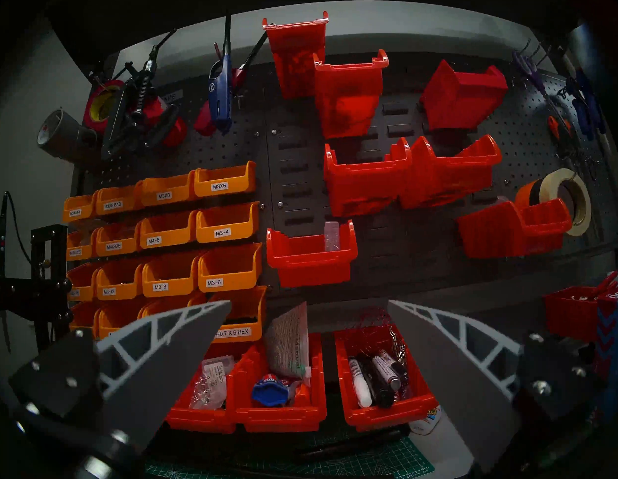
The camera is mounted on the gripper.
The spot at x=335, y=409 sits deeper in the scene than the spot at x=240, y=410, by 5.7 in.
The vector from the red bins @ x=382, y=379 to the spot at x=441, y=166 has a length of 10.3 in.
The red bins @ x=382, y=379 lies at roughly 10.2 in from the camera.
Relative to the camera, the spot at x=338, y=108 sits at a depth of 13.9 in.
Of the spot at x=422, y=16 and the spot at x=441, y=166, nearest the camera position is the spot at x=441, y=166.
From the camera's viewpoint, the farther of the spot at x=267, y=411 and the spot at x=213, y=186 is the spot at x=213, y=186.
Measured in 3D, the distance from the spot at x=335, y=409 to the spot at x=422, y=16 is 42.6 in.
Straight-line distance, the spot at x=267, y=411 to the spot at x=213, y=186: 12.6 in.
